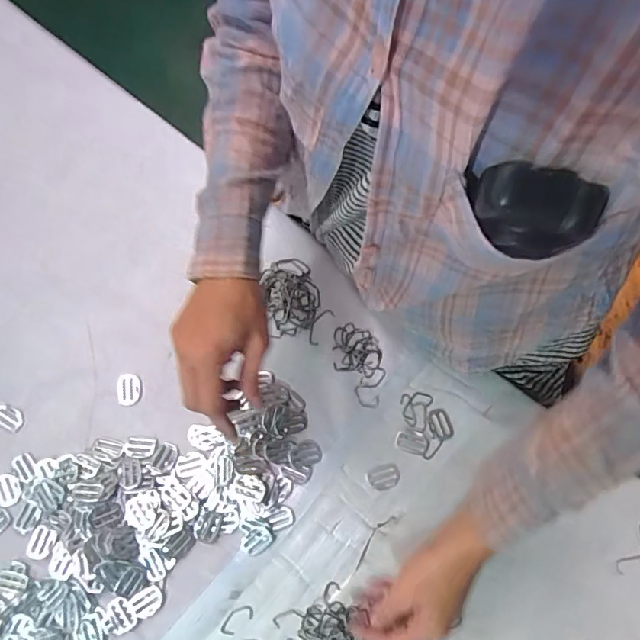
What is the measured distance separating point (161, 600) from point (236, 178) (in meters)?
0.409

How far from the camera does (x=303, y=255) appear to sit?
0.598 metres

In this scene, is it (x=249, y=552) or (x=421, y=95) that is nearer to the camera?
(x=421, y=95)

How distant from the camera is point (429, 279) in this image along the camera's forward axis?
39.8 centimetres

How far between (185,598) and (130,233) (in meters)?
0.421

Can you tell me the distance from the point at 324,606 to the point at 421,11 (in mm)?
475

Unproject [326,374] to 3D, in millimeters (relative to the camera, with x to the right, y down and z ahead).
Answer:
(8, 66, 549)

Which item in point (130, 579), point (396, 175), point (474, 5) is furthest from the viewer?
point (130, 579)

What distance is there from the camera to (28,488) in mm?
508

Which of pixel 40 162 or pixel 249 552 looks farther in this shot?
pixel 40 162

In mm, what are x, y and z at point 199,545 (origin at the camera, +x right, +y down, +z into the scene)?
(-125, 236, 482)

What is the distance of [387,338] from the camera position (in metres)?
0.561

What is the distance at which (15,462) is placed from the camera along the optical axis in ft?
1.705

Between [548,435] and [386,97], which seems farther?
[548,435]

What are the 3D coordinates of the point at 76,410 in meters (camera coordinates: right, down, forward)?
(-0.265, 0.104, 0.536)

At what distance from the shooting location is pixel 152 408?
1.781ft

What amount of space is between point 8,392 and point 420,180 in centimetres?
50.4

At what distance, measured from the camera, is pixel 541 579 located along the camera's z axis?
0.470 meters

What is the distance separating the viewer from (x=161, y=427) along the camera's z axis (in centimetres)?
53.3

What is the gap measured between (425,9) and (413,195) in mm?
79

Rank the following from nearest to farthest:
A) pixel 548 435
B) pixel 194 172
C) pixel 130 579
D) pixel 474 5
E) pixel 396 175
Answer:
1. pixel 474 5
2. pixel 396 175
3. pixel 548 435
4. pixel 130 579
5. pixel 194 172

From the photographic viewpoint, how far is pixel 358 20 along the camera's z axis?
0.801 ft

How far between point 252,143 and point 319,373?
0.803 ft
